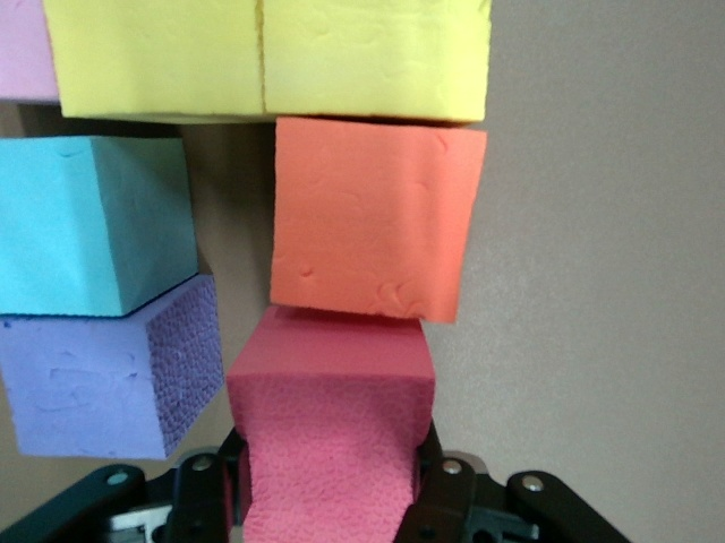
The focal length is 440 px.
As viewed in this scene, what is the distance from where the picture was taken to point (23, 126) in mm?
192

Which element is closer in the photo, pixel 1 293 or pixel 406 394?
pixel 406 394

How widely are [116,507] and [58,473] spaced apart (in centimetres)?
20.0

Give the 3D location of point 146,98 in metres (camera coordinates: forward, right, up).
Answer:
(0.126, -0.064, 0.052)

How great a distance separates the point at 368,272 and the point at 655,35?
139 mm

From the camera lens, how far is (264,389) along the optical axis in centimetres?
12.1

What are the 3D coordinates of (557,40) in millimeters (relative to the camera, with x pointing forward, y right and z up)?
(163, 72, 89)

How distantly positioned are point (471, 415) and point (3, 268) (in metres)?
0.199

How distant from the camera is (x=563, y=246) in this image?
18.5cm

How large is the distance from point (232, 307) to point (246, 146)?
0.243 feet

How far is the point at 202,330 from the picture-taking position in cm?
19.3

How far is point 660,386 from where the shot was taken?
0.653 feet

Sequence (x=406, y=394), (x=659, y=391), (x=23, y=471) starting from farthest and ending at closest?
(x=23, y=471), (x=659, y=391), (x=406, y=394)

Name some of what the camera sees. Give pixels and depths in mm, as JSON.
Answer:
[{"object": "red block", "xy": [333, 441], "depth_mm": 126}]

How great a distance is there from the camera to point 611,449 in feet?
0.692

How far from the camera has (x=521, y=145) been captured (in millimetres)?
175

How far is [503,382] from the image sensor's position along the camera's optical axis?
0.677 feet

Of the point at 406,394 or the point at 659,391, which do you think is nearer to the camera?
the point at 406,394
